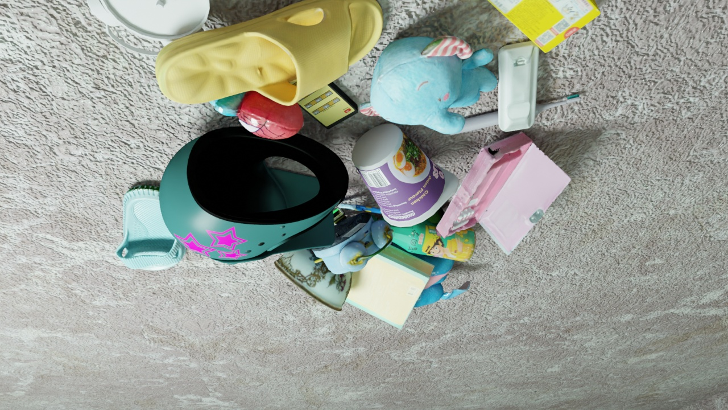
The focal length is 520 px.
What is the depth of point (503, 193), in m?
0.81
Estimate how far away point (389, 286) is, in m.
1.02
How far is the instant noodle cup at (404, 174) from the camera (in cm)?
77.9
